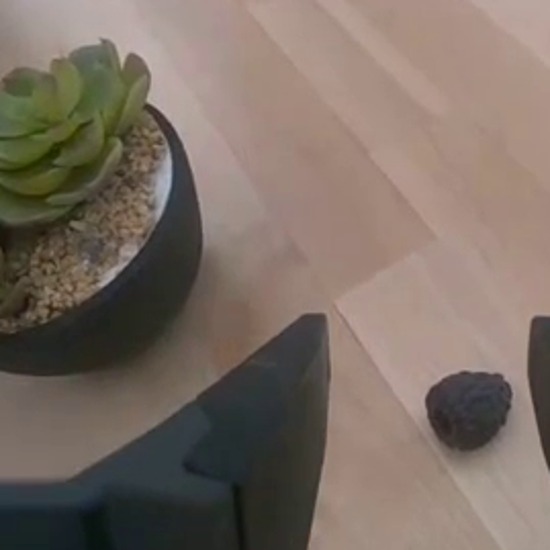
(1) Judging by the image, how wide do you think the dark berry at pixel (469, 407) is? Tell me briefly.
Solution: Looks like 26 millimeters.
(2) Need depth of the dark berry at pixel (469, 407) from the camera. Tell me briefly.
Solution: Maybe 201 millimeters.
